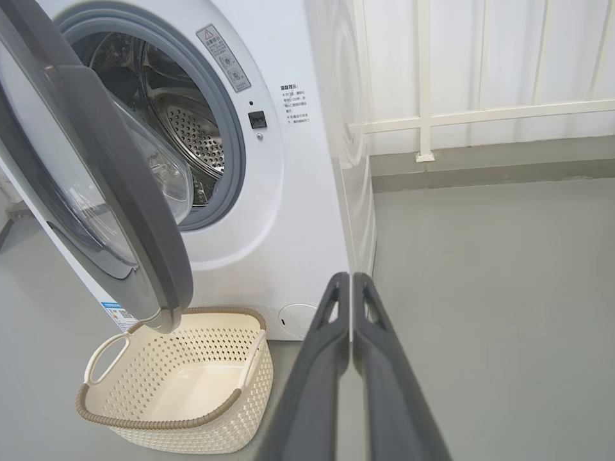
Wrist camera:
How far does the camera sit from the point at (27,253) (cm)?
129.0 cm

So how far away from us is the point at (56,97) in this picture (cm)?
22.6 cm

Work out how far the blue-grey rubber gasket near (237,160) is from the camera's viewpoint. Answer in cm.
45.8 cm

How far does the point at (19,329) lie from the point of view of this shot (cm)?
89.3 cm

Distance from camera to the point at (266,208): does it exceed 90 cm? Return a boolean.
false

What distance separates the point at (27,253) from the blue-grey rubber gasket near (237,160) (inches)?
51.3 in

